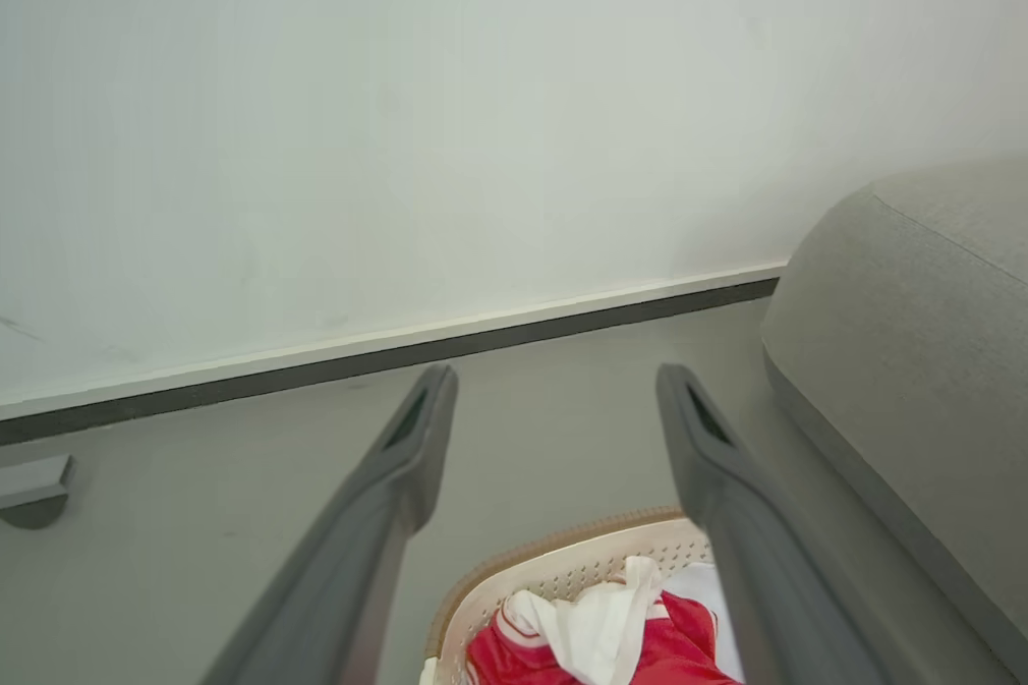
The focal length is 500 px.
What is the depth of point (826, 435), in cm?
56.9
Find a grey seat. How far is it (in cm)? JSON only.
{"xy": [979, 320], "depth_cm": 39.6}
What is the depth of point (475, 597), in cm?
37.4
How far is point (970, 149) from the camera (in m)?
0.843
